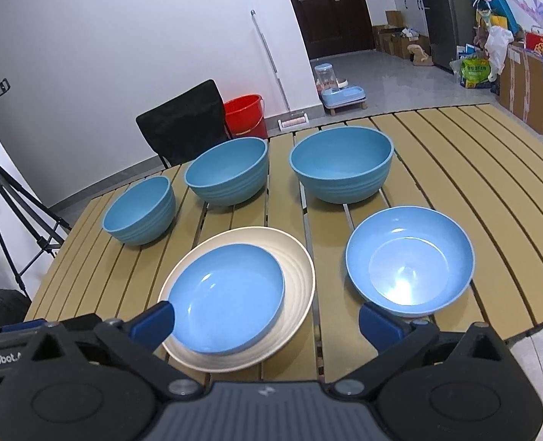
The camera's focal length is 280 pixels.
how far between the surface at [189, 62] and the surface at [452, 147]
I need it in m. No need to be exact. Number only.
1.7
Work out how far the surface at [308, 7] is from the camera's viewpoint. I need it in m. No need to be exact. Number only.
3.0
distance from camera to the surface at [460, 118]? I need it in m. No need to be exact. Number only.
0.5
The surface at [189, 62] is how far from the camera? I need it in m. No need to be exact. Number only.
1.6
